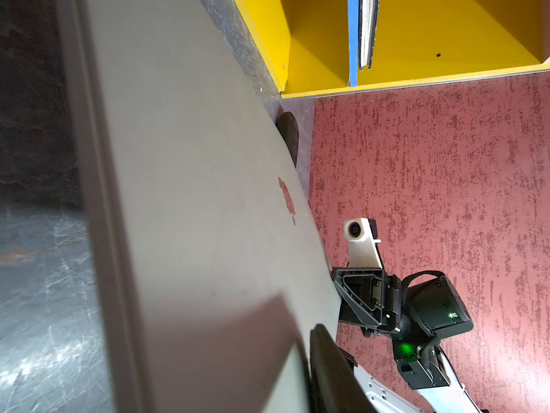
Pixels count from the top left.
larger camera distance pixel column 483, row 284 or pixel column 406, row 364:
Pixel column 483, row 284
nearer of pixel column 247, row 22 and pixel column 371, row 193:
Pixel column 247, row 22
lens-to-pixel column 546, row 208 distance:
0.644 m
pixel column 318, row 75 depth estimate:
0.445 m
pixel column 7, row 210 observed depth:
0.103 m
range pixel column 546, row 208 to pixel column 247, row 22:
0.890 m
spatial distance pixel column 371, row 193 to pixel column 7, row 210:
0.820 m
